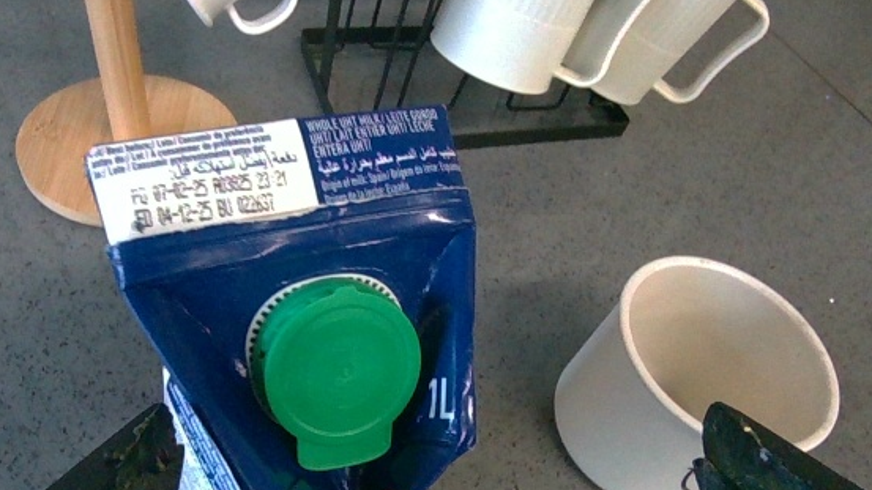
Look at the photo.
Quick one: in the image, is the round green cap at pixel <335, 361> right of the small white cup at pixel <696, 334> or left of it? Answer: left
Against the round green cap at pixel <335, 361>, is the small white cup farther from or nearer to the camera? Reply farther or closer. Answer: farther
